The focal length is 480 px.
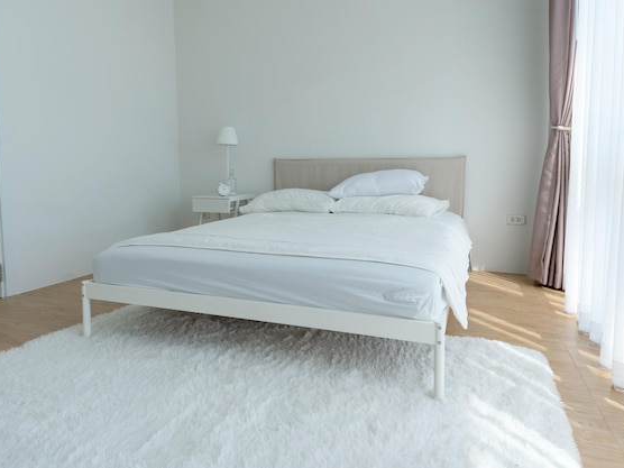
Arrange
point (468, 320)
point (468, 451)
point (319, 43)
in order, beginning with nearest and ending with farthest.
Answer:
point (468, 451) < point (468, 320) < point (319, 43)

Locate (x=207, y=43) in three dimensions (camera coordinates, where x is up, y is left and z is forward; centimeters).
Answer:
(184, 101, 463)

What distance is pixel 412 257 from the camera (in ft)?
6.16

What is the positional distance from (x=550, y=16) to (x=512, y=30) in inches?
13.8

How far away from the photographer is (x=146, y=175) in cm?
450

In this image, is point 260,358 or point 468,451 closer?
point 468,451

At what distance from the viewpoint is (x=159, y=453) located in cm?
140

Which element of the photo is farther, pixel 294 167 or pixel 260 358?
pixel 294 167

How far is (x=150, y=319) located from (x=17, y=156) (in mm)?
1624

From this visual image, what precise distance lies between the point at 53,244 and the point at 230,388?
2.47 metres

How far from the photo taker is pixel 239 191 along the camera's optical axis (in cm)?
467

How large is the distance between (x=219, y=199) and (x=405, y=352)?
254 centimetres

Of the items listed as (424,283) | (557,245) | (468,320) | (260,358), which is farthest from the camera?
(557,245)

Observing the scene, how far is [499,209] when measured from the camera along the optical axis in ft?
12.5

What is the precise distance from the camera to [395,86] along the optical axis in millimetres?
4002

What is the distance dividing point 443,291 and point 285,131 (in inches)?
115

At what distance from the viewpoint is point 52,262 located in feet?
11.8

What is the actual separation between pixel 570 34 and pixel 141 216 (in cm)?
375

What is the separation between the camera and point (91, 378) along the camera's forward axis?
6.23 feet

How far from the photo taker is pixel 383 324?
5.83ft

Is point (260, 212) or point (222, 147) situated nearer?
point (260, 212)

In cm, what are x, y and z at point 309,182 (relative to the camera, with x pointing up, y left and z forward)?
(46, 2, 428)

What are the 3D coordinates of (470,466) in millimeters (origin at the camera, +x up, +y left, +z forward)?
(-646, -442, 1321)
